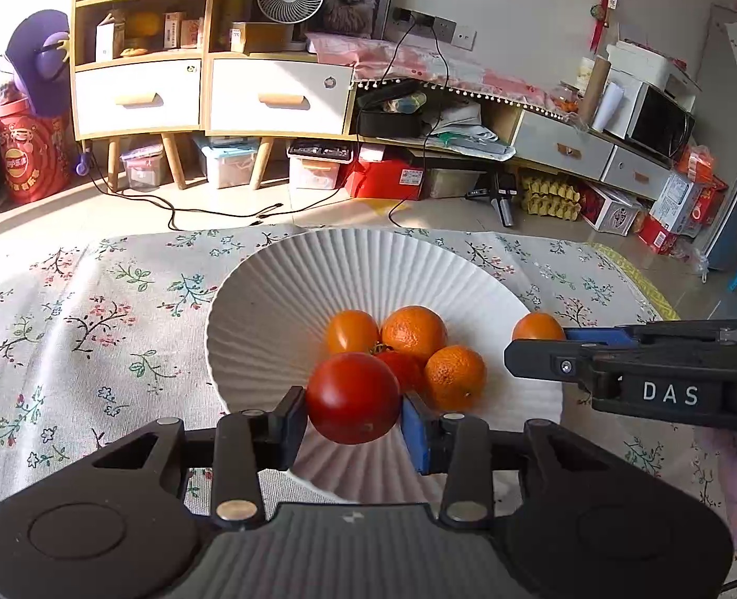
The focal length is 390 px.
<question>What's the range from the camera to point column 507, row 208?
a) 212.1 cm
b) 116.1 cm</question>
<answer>b) 116.1 cm</answer>
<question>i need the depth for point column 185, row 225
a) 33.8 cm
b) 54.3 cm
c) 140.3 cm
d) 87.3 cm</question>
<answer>d) 87.3 cm</answer>
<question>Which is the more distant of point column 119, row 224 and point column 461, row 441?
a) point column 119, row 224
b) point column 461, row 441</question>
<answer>a) point column 119, row 224</answer>
